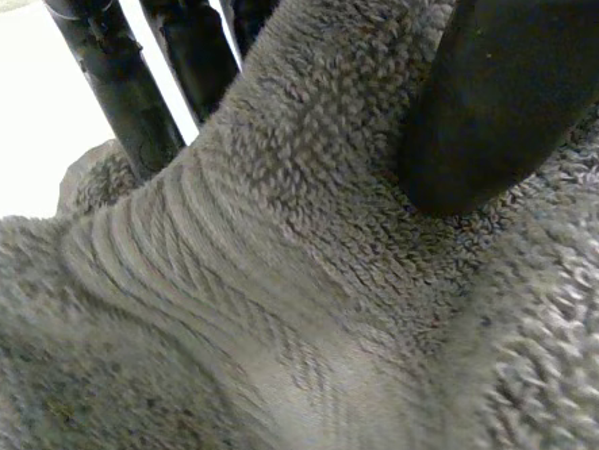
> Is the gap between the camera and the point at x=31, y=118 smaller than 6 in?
No
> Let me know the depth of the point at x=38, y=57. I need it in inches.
16.9 in
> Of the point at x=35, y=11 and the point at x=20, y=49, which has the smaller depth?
The point at x=20, y=49
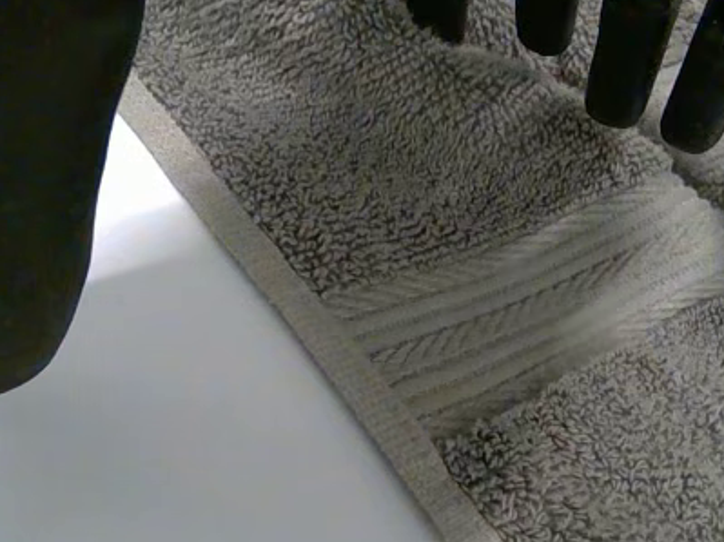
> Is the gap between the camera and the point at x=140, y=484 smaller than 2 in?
No
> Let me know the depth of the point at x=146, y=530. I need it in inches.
4.3 in
